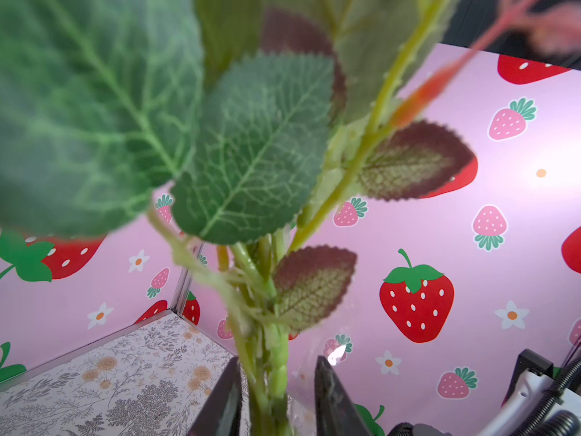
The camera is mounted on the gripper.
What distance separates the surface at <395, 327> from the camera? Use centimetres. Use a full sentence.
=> The surface at <395, 327> is at a depth of 64.5 centimeters.
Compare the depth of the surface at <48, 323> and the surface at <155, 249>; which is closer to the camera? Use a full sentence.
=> Comparing the surface at <48, 323> and the surface at <155, 249>, the smaller distance from the camera belongs to the surface at <48, 323>.
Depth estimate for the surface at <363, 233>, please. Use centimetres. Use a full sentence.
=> The surface at <363, 233> appears at a camera distance of 67.1 centimeters.
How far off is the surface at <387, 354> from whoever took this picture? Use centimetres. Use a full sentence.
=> The distance from the camera to the surface at <387, 354> is 64.9 centimeters.
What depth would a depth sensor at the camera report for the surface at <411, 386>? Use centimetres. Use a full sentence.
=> The distance between the lens and the surface at <411, 386> is 63.2 centimeters.
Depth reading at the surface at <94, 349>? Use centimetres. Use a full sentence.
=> The surface at <94, 349> has a depth from the camera of 55.5 centimeters.
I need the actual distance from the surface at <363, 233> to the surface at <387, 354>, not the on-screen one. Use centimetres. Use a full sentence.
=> The estimated distance from the surface at <387, 354> to the surface at <363, 233> is 30.5 centimeters.
